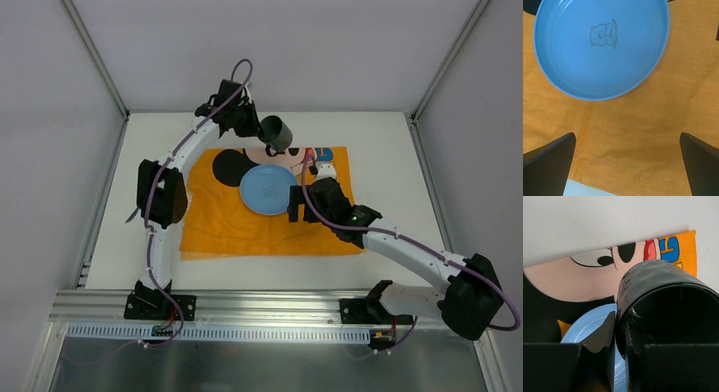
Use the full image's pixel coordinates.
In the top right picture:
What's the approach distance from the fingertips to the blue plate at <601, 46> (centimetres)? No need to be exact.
17

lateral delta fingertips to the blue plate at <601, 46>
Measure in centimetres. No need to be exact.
4 left

